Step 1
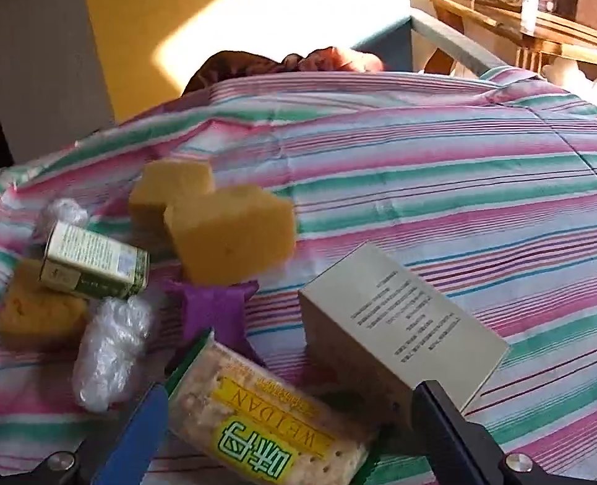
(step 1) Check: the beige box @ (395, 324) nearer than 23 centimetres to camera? Yes.
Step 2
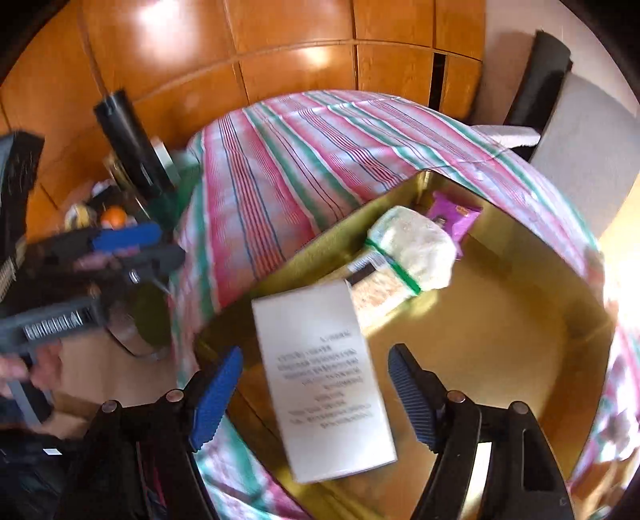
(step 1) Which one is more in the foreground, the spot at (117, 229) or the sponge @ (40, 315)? The sponge @ (40, 315).
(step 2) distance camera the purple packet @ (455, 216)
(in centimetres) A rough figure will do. 20 centimetres.
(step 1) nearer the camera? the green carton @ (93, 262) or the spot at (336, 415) The spot at (336, 415).
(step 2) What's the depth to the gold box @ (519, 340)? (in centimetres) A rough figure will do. 16 centimetres.
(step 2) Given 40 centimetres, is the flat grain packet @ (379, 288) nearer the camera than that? Yes.
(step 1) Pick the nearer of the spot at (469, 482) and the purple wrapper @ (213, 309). The spot at (469, 482).
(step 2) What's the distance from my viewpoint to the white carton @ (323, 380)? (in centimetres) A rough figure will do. 11 centimetres.
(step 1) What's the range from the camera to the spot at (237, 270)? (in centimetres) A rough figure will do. 23 centimetres.
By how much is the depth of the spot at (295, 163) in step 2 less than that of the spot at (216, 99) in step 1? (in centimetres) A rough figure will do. 6 centimetres.
